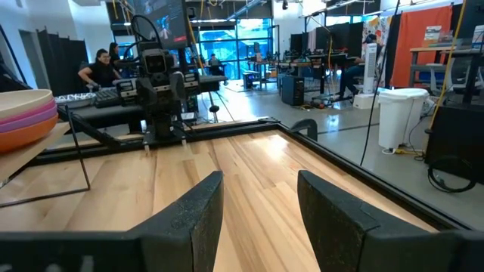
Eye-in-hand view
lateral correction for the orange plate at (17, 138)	Left.
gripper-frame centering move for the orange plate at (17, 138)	Left: 29.0 cm / down: 5.2 cm.
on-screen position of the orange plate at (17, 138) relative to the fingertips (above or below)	Above.
